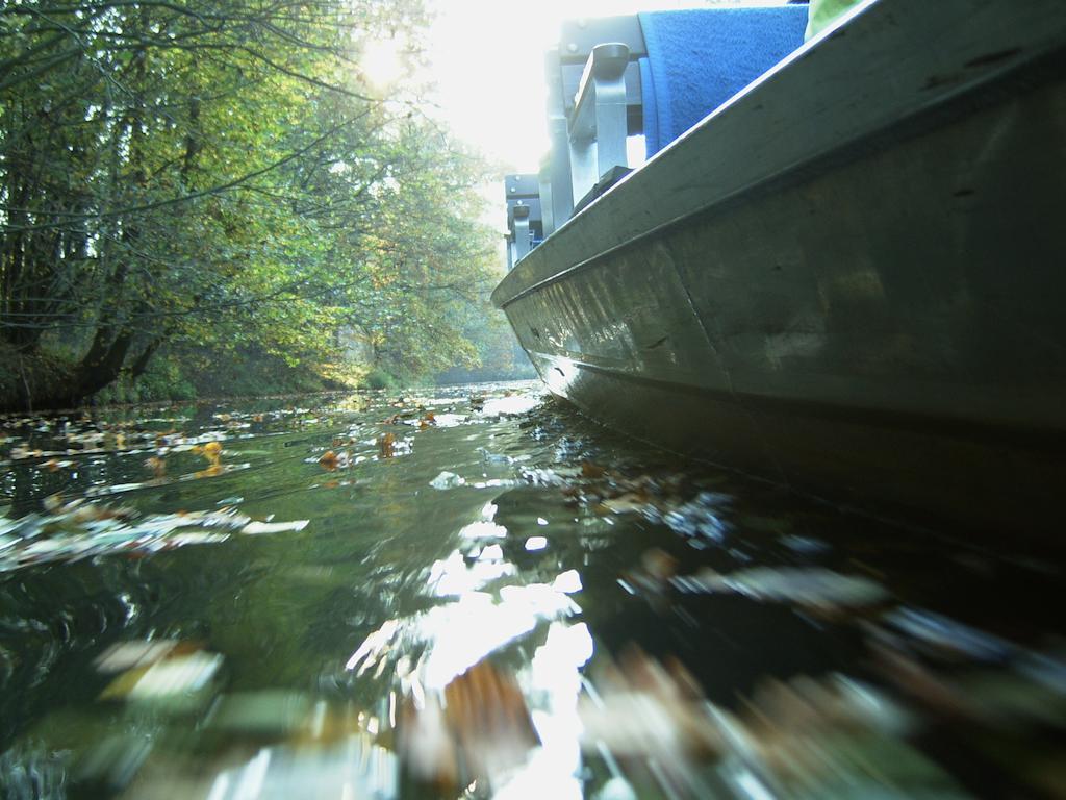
(1) What's the length of the vector from the blue cloth on boat at [707, 60] to the metal bracket on boat at [600, 119]?
Solution: 0.41 m
(2) Not the pixel distance, the real one: how far is the spot at [840, 251] from the spot at [772, 41]?
Solution: 1.38 m
(3) How far is the metal bracket on boat at [600, 119] from where the picture was taken?
Solution: 1.70 m
(4) Looking at this photo, what's the depth of the spot at [840, 251]?
Solution: 0.76 m
(5) What's the z-distance of the spot at [921, 7] from the camera?
Solution: 0.62 m
(6) i need the depth for the blue cloth on boat at [707, 60]
Solution: 1.87 m
(7) Estimate the camera's range to the spot at [939, 296].
Solution: 0.70 m
